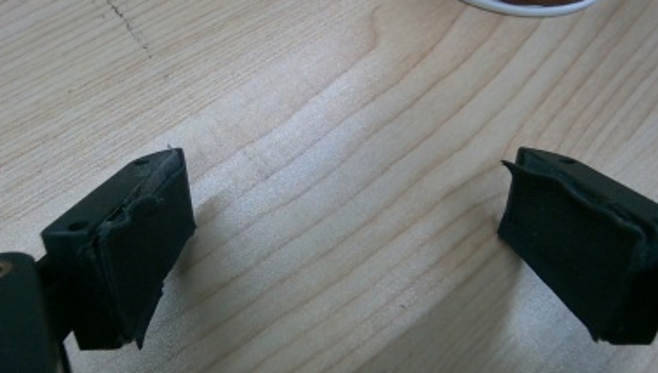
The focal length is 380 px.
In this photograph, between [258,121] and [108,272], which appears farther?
[258,121]

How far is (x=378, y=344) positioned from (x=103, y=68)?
0.386 feet

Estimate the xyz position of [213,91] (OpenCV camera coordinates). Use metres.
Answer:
(-0.037, -0.030, 0.118)

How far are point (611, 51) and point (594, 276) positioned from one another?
9.9 centimetres

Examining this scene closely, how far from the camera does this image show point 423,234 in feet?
0.34

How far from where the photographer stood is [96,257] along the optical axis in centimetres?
6.0

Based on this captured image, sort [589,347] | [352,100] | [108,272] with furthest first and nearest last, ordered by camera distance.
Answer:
[352,100] → [589,347] → [108,272]

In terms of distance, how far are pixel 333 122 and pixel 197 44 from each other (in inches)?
2.13

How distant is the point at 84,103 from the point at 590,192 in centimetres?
13.5

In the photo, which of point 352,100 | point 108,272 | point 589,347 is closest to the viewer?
point 108,272

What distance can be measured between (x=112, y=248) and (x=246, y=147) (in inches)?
2.18

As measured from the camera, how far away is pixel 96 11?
0.422 feet

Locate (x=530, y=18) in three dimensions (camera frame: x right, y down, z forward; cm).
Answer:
(7.1, -6.0, 13.3)

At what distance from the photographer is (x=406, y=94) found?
0.393 feet

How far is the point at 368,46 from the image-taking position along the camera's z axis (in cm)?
12.6

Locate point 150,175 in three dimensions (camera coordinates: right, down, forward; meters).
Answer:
(-0.037, -0.002, 0.078)

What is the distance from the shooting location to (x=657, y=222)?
6.2cm

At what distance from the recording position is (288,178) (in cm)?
10.8

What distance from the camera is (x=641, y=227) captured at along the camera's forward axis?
0.206 ft

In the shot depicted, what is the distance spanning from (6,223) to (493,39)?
0.523ft

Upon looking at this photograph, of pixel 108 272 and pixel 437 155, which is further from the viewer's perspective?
pixel 437 155

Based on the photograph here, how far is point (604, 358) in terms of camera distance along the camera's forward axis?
0.309 feet
